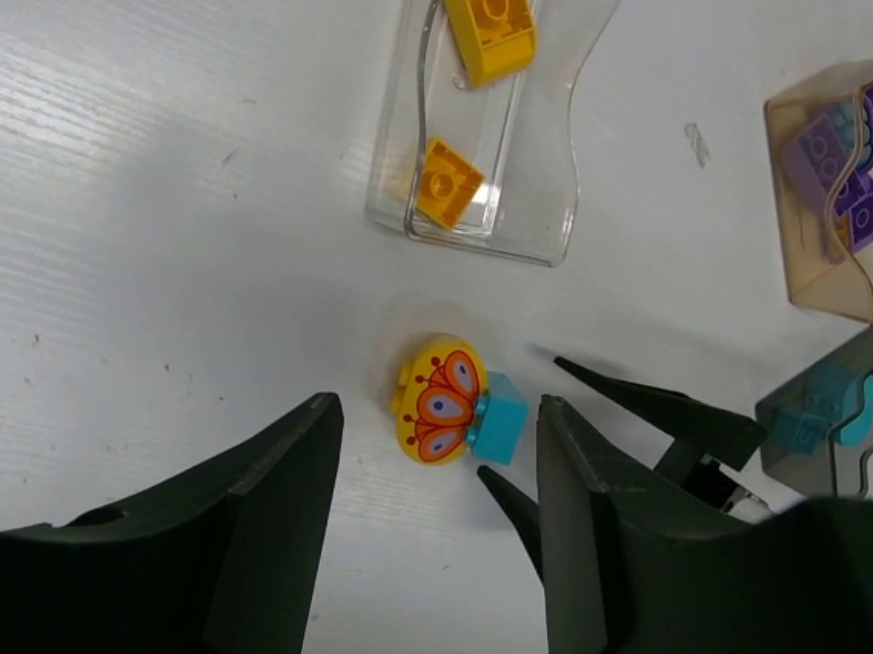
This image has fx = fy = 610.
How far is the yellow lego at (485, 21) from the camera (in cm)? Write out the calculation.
Physical span ≈ 3.6 cm
Opposite edges: (453, 30), (529, 10)
Apparent span = √((529 - 453)² + (30 - 10)²) = 79 px
Depth = focal length · physical span / apparent span = 610 · 3.6 / 79 = 27.8 cm
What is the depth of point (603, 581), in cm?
6.4
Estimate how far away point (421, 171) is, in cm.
27.8
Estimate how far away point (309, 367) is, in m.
0.304
